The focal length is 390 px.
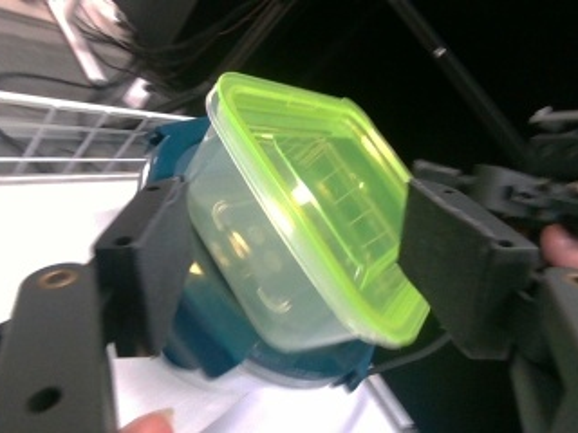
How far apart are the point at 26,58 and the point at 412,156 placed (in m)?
1.47

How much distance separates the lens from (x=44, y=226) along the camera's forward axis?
190mm

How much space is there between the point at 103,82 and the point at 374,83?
116.5 cm

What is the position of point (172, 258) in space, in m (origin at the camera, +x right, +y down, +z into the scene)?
(-0.028, 0.010, 0.094)

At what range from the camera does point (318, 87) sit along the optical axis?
4.530 ft

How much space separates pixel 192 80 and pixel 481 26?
1.11 meters

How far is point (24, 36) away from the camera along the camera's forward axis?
150.0cm

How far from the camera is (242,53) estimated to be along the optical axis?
56.87 inches

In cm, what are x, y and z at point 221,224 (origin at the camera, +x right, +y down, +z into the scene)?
(-2.8, 0.3, 16.3)

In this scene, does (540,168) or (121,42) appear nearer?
(540,168)

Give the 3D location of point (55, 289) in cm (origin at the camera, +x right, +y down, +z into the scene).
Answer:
(-4.1, 1.3, 6.6)

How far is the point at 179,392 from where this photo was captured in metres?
0.19

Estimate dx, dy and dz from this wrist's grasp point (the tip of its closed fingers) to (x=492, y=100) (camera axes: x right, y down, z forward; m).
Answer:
(0.567, -0.321, 1.009)

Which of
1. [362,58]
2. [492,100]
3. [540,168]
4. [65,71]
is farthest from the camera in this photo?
[65,71]

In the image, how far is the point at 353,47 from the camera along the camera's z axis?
1291 mm

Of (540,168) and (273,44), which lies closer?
(540,168)

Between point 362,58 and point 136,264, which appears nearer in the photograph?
point 136,264

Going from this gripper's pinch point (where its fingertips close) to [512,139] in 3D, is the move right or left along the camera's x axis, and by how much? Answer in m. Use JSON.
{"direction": "right", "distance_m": 0.601}

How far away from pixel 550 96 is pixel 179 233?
122.4cm

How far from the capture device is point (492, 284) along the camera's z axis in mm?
78

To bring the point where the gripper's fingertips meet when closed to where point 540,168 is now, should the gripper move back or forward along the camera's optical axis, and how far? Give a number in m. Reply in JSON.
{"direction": "forward", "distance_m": 0.212}

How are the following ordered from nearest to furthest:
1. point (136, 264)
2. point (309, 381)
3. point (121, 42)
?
point (136, 264) < point (309, 381) < point (121, 42)

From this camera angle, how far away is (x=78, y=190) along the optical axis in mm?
217

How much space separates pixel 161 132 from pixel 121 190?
0.225 feet

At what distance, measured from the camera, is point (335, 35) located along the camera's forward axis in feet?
4.31

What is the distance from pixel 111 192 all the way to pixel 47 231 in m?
0.05

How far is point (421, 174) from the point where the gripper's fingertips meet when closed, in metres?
0.21
